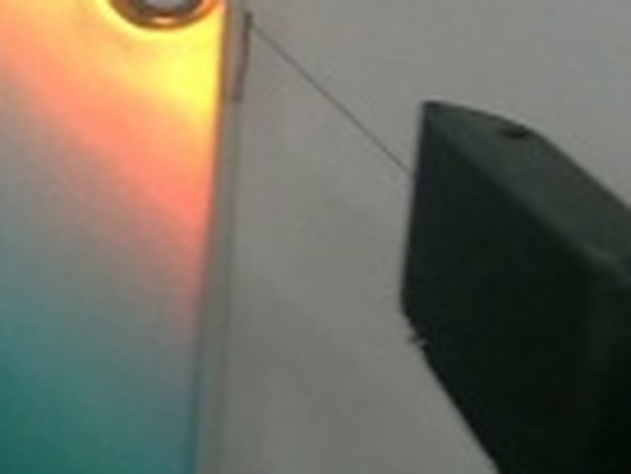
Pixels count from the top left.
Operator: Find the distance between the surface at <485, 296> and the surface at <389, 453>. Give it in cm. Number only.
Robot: 6.8
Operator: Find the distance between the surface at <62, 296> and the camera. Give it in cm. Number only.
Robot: 15.2
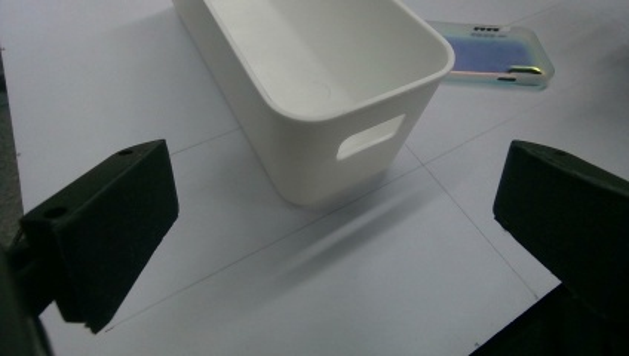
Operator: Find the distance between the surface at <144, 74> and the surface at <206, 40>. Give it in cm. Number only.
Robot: 9.0
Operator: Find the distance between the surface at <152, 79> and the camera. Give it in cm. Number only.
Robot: 26.5
